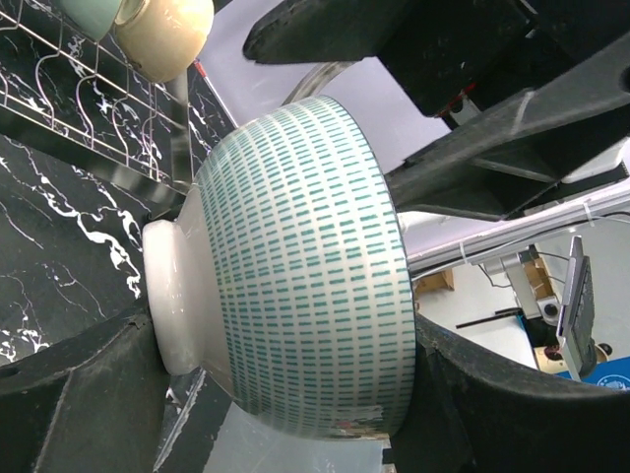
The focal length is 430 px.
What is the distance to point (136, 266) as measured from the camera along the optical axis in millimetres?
431

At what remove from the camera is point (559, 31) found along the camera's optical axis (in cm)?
15.0

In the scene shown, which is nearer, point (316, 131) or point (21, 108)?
point (316, 131)

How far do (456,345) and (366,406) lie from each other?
0.084 feet

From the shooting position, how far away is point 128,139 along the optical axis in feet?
1.592

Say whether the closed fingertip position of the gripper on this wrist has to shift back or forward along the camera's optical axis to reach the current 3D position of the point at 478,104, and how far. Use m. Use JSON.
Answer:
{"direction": "forward", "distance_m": 0.037}

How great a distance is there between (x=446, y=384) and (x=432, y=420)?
11 mm

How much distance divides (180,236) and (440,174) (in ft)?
0.253

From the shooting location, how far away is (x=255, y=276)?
0.097 meters

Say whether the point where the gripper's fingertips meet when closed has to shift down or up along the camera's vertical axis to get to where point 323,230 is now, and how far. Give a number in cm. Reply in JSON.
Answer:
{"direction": "up", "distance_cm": 2.1}

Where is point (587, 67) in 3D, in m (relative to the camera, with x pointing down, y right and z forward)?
(-0.047, 0.075, 0.123)

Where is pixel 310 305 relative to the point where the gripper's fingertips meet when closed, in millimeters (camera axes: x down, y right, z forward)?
(-4, 13, -55)

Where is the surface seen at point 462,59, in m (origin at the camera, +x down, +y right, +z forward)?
(-0.070, 0.058, 0.174)

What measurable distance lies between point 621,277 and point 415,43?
10.529 feet

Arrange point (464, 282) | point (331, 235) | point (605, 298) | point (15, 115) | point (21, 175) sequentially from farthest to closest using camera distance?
1. point (464, 282)
2. point (605, 298)
3. point (21, 175)
4. point (15, 115)
5. point (331, 235)

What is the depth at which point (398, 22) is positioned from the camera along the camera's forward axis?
6.93 inches

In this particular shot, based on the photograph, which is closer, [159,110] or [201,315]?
[201,315]

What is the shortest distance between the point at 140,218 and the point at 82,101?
140 millimetres

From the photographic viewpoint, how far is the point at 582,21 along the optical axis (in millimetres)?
146

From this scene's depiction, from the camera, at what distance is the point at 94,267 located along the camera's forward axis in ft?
1.266

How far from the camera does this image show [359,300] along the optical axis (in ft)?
0.305

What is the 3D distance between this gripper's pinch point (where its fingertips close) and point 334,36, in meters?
0.095

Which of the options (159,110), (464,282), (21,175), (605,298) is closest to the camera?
(21,175)

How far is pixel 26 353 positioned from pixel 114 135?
26.1cm

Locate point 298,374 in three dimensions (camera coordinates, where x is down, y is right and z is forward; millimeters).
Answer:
(32, -4, 98)

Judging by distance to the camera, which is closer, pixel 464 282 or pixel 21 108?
pixel 21 108

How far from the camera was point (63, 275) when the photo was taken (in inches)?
13.97
